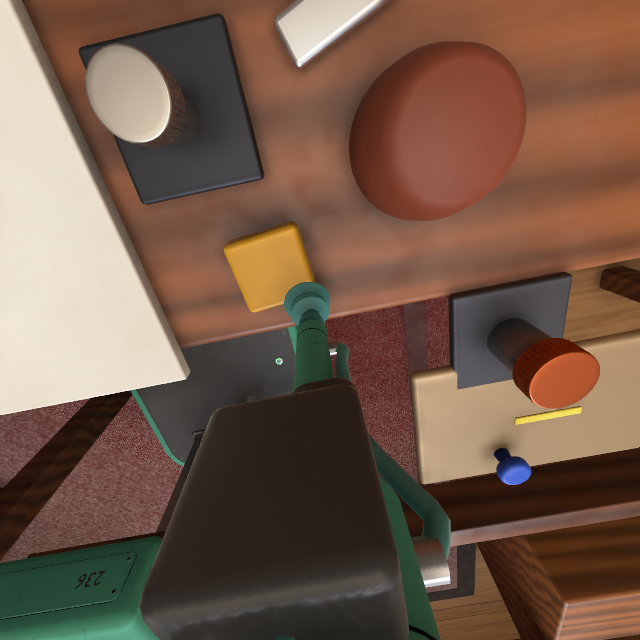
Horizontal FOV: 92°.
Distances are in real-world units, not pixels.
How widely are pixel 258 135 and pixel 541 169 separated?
18.6 centimetres

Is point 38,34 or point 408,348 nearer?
point 38,34

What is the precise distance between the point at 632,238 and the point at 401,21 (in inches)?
8.66

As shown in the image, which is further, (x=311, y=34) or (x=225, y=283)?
(x=225, y=283)

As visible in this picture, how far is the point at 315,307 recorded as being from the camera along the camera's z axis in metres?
0.201

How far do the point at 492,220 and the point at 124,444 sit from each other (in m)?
1.475

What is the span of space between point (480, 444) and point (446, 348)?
2.849 ft

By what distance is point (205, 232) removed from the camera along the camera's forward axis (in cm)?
21.2

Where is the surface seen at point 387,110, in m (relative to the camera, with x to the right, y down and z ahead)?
(0.032, -0.099, 0.145)

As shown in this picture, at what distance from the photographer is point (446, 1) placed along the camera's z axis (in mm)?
167

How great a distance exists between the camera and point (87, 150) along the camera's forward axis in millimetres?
185

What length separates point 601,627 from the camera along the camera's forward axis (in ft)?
2.567

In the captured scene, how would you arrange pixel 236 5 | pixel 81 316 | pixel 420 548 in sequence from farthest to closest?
pixel 81 316
pixel 236 5
pixel 420 548

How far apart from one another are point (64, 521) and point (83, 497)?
207 mm

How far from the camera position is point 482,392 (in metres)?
0.268

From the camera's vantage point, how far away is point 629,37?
0.177 m

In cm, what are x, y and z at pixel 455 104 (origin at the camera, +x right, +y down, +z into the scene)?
(6.2, -9.8, 14.0)

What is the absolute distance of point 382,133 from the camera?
14.9 centimetres

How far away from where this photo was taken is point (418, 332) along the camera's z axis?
42.01 inches

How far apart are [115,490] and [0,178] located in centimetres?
158.7

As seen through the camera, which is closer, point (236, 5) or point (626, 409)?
point (236, 5)

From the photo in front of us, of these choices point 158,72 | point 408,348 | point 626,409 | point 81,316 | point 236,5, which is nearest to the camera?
point 158,72

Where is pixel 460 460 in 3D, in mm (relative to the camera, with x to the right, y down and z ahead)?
(138, 138, 303)
